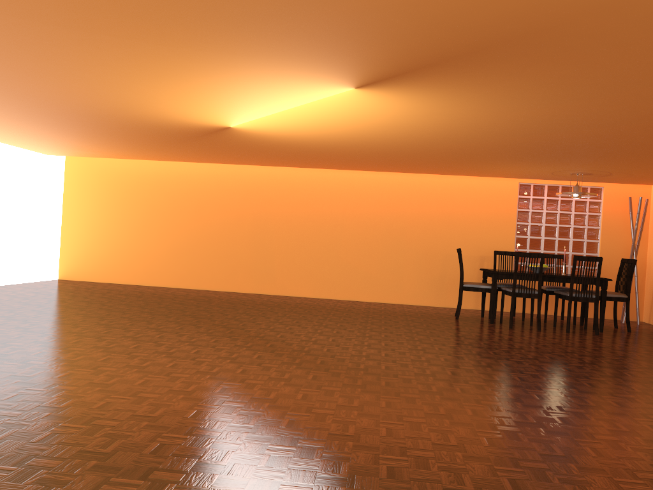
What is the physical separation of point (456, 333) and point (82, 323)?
10.8 ft

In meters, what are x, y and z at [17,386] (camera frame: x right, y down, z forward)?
(-1.49, 0.68, 2.72)

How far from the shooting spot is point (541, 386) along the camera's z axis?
11.1 feet

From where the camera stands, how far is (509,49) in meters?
2.58

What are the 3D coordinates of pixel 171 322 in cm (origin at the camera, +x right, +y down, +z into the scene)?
(-135, 67, 491)

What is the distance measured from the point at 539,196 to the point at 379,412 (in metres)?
5.62

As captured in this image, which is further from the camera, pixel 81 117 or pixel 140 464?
pixel 81 117

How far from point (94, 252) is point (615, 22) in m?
7.40

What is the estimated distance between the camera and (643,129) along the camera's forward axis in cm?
400

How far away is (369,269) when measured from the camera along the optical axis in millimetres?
7662

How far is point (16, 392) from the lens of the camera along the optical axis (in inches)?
103

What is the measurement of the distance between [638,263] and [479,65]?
18.6 ft

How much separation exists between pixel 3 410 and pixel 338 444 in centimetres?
141

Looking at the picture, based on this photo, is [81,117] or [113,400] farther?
[81,117]

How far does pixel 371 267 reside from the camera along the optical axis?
7.66 meters

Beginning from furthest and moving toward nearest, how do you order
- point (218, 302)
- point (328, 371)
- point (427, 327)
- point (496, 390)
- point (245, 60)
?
1. point (218, 302)
2. point (427, 327)
3. point (328, 371)
4. point (496, 390)
5. point (245, 60)

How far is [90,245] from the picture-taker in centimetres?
805

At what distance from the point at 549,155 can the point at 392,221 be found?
2692mm

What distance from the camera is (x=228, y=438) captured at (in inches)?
86.6

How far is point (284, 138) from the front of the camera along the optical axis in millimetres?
5261

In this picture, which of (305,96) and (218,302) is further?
(218,302)

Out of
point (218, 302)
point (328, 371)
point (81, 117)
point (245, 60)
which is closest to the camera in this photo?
point (245, 60)

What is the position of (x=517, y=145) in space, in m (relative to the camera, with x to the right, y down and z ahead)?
(1.65, -0.86, 4.90)
